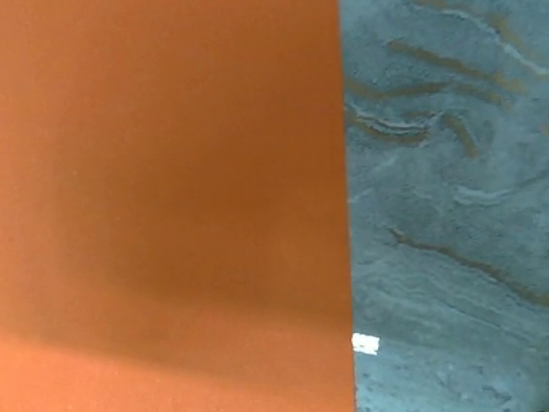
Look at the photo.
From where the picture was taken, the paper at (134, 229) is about 11 centimeters away.
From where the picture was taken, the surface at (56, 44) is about 10 centimeters away.
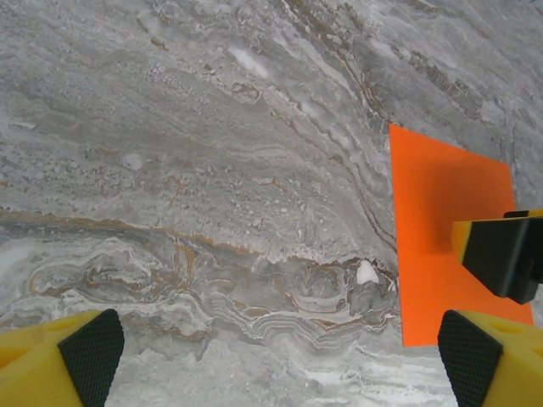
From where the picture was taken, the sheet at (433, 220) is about 30 centimeters away.
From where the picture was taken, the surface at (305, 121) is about 26 centimeters away.
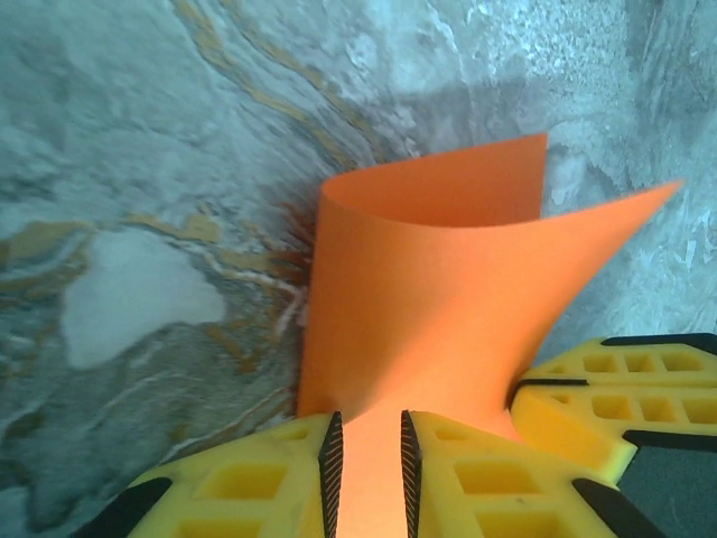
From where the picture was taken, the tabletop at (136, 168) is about 6 centimeters away.
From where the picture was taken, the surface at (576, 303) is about 18 centimeters away.
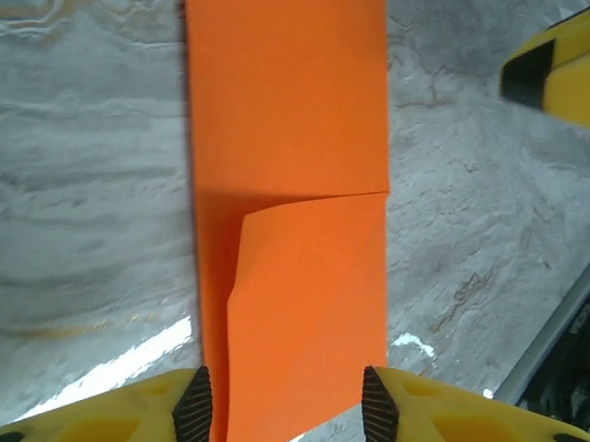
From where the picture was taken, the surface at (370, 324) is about 19 centimeters away.
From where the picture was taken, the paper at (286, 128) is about 15 centimeters away.
